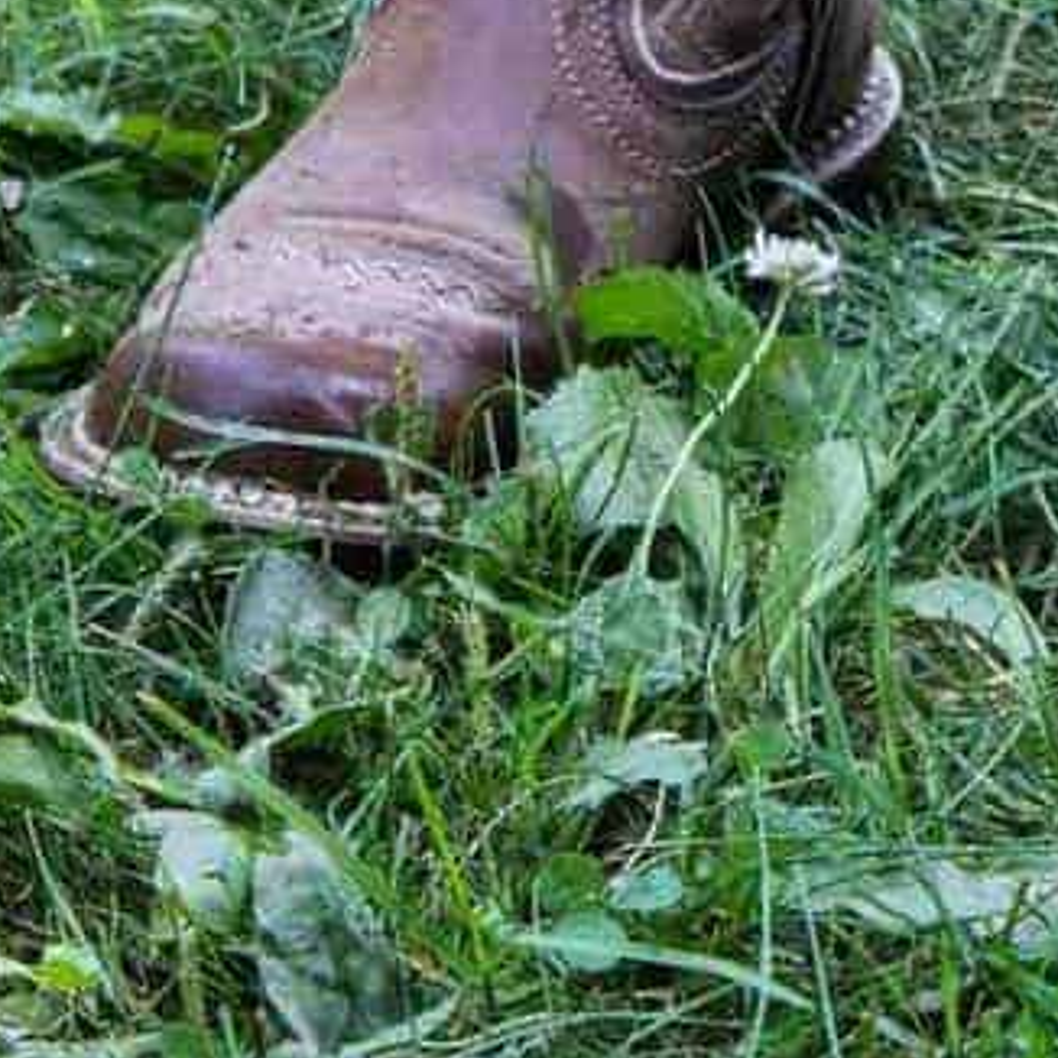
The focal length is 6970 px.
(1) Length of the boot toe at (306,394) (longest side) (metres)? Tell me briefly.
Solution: 0.09 m or so.
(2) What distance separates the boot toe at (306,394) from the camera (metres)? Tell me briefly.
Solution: Around 1.44 m.
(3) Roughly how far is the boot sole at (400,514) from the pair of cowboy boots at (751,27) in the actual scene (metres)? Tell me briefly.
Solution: It's about 0.15 m.
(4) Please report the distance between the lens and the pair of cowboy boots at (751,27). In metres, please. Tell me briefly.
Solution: Maybe 1.52 m.
